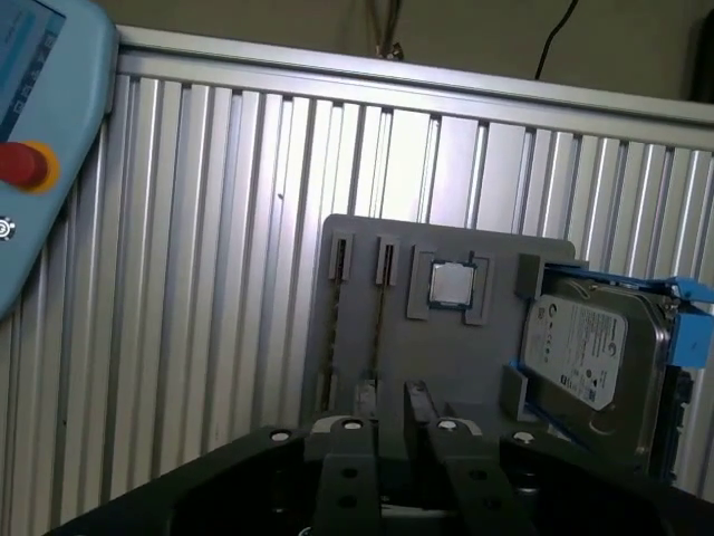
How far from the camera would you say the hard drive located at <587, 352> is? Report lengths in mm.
271 millimeters.
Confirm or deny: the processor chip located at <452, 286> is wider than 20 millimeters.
Yes.
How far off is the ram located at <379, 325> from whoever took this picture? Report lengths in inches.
14.0 inches.
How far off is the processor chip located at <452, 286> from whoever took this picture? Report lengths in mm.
346 millimeters.
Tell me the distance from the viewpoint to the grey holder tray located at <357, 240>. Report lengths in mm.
350 millimeters.
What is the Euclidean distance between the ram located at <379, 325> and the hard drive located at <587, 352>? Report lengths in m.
0.150 meters.
